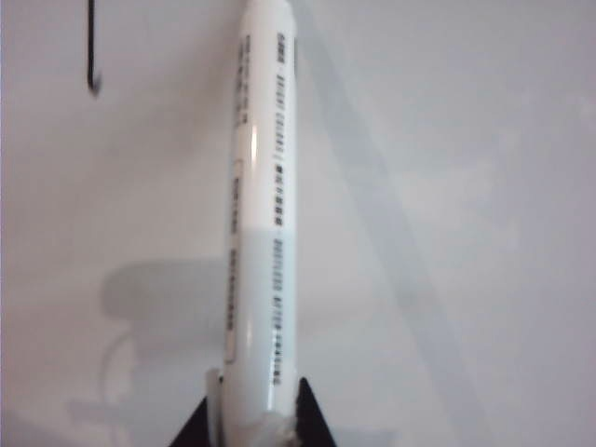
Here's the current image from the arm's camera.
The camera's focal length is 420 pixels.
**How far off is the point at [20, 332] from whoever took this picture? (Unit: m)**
around 0.261 metres

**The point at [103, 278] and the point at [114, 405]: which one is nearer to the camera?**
the point at [103, 278]

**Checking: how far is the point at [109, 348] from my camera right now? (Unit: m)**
around 0.247 metres

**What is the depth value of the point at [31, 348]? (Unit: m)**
around 0.267 metres

